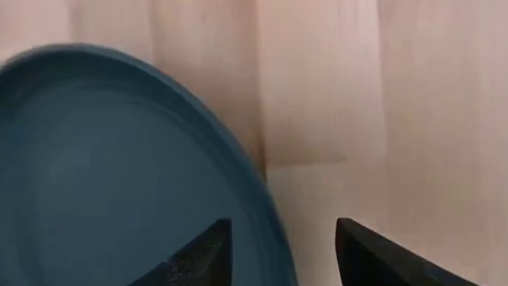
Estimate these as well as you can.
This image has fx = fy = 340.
wrist-cam fingertip alignment to the larger dark teal plate located at (98, 168)	0.085m left, 0.001m up.
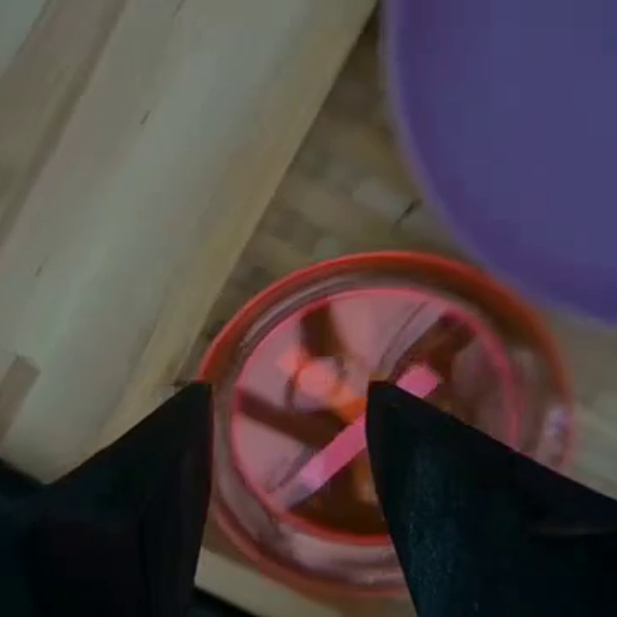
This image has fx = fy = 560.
wrist-cam fingertip alignment to the purple plate located at (597, 110)	0.108m right, 0.057m up.
